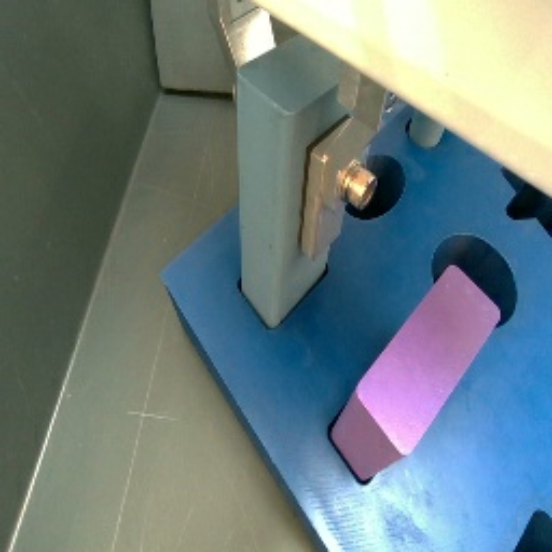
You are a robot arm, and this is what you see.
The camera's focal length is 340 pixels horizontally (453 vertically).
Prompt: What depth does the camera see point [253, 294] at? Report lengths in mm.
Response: 168

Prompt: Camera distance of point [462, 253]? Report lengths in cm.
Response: 21

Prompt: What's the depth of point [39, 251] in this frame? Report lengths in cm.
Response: 20

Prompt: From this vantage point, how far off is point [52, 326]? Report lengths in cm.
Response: 20

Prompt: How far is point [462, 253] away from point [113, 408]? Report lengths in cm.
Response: 23

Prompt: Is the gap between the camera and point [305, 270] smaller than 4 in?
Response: no

